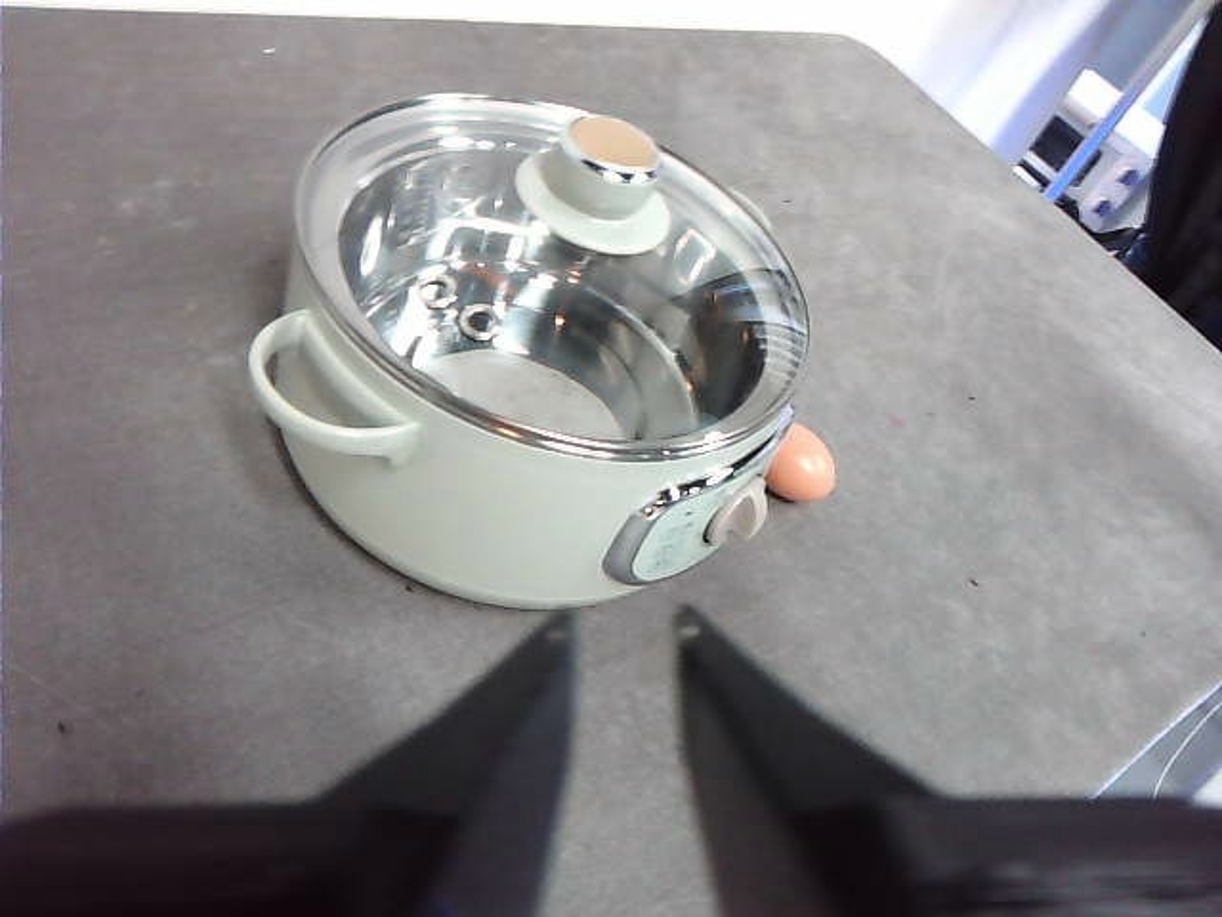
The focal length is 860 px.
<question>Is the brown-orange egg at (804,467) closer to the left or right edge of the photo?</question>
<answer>right</answer>
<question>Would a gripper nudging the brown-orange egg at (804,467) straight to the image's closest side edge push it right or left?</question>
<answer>right</answer>
